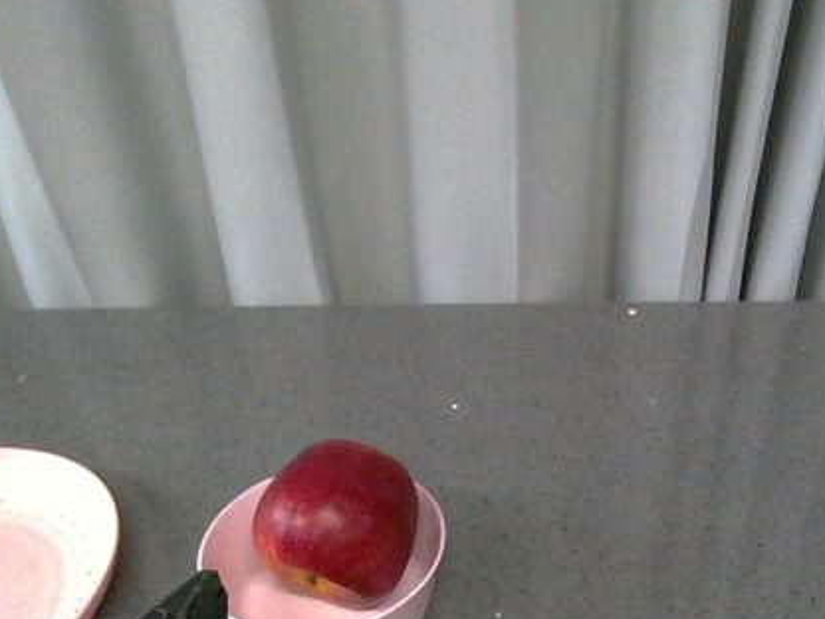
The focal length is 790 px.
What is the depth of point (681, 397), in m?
0.595
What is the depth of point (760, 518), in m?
0.472
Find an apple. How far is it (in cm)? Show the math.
Position in the image: (336, 516)
Edge pixels: (263, 494), (413, 544)
Apparent size = sqrt((413 - 263)^2 + (544 - 494)^2) = 158 px
Real size: about 7.7 cm
Depth = focal length * real size / apparent size = 790 * 7.7 / 158 = 38.5 cm
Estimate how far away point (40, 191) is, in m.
0.672
